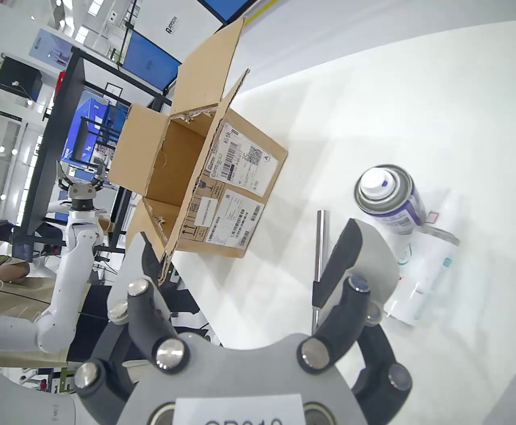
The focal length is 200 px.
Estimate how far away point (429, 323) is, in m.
0.179
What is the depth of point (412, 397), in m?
0.173
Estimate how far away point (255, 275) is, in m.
0.372
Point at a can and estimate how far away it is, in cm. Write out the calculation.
Pixel: (385, 192)
Edge pixels: (377, 220), (409, 174)
Apparent size = sqrt((409 - 377)^2 + (220 - 174)^2) = 56 px
Actual size: about 4.4 cm
Depth = focal length * actual size / apparent size = 200 * 4.4 / 56 = 15.7 cm
